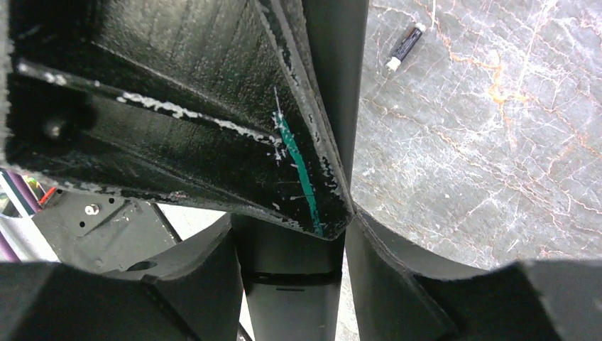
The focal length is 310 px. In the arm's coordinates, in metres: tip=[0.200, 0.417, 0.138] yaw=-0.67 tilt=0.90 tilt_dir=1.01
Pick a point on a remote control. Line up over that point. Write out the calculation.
Remote control: at (291, 298)
Where the gripper would land: (296, 206)
Offset right in the picture: about 0.003 m
Offset up in the picture: about -0.030 m
Picture right, in the arm's axes = (cos(yaw), sin(yaw)) = (cos(-0.67), sin(-0.67)) = (0.784, -0.621)
Picture up, in the arm's axes = (-sin(yaw), cos(yaw)) = (0.621, 0.784)
Move = offset right * picture right + offset up * picture up = 0.003 * (0.784, -0.621) + (-0.030) * (0.621, 0.784) = (-0.016, -0.025) m
Goal = tip + move = (0.200, 0.417) + (-0.016, -0.025) = (0.184, 0.392) m
Distance to move = sqrt((-0.016)^2 + (-0.025)^2) = 0.030 m
Lined up already (within 0.02 m)? 0.030 >= 0.02, so no
